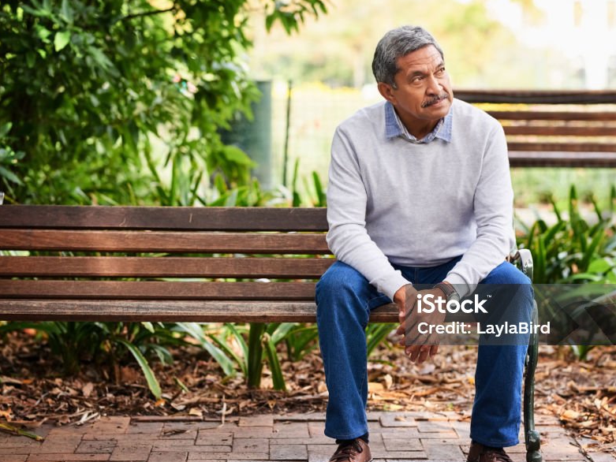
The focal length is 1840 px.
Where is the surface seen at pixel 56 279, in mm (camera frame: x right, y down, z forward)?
(-1152, 222, 8419)

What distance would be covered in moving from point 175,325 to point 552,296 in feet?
7.25

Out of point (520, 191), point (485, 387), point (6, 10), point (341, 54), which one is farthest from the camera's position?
point (341, 54)

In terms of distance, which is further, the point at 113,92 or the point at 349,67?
the point at 349,67

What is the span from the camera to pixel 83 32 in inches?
328

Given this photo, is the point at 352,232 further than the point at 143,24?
No

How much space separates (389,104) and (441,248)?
0.57 m

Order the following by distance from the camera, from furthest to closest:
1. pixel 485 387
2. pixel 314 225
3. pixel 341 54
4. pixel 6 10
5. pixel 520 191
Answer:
1. pixel 341 54
2. pixel 520 191
3. pixel 6 10
4. pixel 314 225
5. pixel 485 387

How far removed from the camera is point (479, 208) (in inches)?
260

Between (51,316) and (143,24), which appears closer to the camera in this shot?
(51,316)

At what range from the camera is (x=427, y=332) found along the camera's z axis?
20.0ft

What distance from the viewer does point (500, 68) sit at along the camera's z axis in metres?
53.0

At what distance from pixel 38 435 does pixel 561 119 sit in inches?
349

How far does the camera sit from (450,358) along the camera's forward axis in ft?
31.3

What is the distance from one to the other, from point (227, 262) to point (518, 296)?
160 centimetres

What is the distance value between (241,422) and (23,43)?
2.20 metres

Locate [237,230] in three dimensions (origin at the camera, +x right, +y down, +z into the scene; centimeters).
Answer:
(-30, 0, 766)

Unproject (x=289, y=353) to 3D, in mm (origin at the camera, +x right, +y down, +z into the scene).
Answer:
(-89, 601, 9003)

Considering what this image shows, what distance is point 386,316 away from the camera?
21.0 feet

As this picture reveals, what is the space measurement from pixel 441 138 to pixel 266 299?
3.75ft

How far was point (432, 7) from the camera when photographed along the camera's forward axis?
56068mm

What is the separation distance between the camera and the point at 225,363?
8.33 metres

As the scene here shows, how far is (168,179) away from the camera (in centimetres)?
1684
